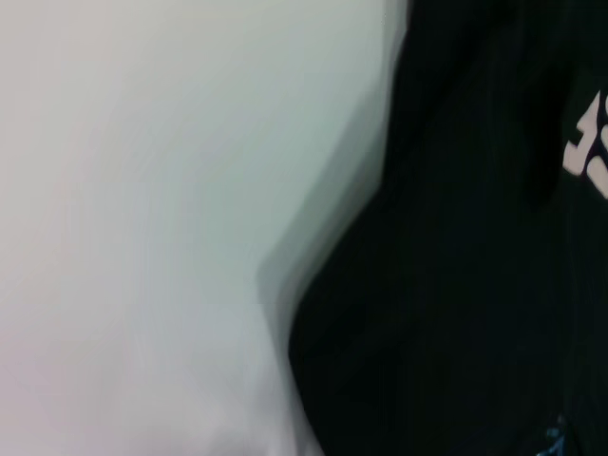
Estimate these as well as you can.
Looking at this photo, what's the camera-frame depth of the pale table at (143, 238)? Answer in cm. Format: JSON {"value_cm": 15.0}
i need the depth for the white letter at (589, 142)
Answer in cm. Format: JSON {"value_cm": 30.6}
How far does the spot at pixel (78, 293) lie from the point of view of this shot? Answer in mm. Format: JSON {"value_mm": 141}
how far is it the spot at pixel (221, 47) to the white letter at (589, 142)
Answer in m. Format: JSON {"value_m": 0.226}
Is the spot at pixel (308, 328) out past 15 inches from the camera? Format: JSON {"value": false}
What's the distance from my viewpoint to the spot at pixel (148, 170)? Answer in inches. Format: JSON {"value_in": 5.9}
